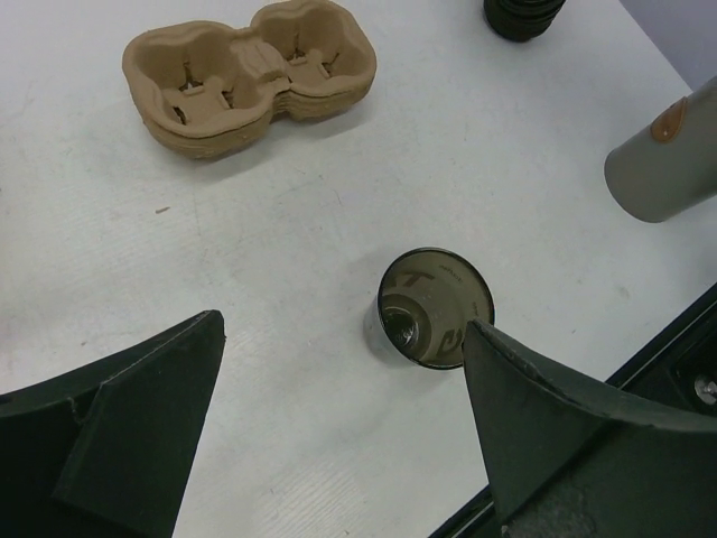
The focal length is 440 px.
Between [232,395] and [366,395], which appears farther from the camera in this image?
[366,395]

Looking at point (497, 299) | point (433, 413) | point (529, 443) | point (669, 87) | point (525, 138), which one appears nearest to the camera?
point (529, 443)

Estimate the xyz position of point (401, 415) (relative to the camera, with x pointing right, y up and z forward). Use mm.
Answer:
(39, -120, 375)

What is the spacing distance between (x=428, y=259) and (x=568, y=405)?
0.26 metres

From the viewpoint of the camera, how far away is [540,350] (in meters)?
0.43

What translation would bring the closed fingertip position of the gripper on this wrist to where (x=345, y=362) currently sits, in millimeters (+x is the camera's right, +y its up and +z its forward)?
(-4, -58, 228)

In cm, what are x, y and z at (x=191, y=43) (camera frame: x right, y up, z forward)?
(-13.7, 19.1, 36.1)

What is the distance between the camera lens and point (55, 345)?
326 millimetres

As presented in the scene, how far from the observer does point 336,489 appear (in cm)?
34.5

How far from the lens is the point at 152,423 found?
10.1 cm

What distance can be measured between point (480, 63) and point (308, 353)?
40.6 centimetres

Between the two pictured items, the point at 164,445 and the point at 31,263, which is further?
the point at 31,263

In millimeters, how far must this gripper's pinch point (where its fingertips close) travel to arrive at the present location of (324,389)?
231

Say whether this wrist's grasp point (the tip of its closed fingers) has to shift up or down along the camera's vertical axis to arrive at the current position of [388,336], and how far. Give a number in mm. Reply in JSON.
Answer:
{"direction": "down", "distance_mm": 25}

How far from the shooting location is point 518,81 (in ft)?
1.76

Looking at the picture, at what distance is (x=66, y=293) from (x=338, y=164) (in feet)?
0.85

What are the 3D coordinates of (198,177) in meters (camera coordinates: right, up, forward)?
(-0.141, 0.087, 0.395)

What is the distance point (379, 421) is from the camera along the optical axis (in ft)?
1.21

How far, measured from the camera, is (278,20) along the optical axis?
0.39 m

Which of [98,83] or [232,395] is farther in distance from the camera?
[98,83]

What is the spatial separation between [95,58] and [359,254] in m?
0.31

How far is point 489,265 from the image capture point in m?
0.44

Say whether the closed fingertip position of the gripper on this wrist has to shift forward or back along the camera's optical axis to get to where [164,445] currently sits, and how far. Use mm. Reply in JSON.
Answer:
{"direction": "back", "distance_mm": 43}

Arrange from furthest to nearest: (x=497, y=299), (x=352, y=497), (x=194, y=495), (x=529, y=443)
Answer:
(x=497, y=299) → (x=352, y=497) → (x=194, y=495) → (x=529, y=443)

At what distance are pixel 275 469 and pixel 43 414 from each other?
301 millimetres

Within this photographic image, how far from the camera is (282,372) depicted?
36.2 centimetres

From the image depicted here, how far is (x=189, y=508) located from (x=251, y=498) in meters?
0.04
